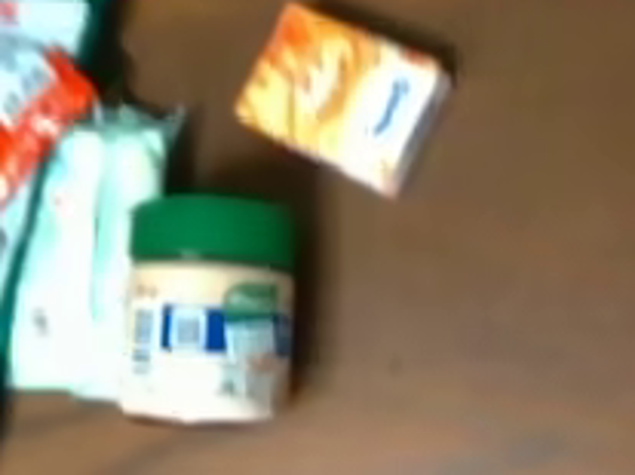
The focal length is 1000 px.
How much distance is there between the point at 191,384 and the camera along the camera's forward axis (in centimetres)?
36.1

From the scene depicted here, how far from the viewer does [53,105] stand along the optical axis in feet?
1.415

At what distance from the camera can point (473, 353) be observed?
1.300 feet

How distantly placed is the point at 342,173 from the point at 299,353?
0.255 ft

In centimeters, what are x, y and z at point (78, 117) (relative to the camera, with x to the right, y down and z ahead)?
(-10.6, -5.3, 43.4)

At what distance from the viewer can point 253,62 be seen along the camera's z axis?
1.452 ft

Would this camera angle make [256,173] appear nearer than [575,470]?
No

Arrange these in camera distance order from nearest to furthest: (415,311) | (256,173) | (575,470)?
1. (575,470)
2. (415,311)
3. (256,173)

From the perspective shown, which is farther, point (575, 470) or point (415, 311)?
point (415, 311)

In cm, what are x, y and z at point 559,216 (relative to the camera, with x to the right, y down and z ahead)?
(9.3, -0.9, 39.3)

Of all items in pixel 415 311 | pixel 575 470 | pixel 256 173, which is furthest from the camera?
pixel 256 173

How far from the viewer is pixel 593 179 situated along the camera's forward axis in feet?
1.281

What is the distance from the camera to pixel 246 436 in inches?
16.53

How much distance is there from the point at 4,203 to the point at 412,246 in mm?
183

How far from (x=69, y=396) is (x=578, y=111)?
252 millimetres

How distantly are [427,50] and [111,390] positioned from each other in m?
0.197

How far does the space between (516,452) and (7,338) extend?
0.223 m

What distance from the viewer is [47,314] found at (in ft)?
1.424

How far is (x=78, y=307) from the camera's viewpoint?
428 millimetres

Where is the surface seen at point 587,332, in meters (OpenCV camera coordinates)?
(0.101, 0.035, 0.384)

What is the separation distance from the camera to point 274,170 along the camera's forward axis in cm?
43.3
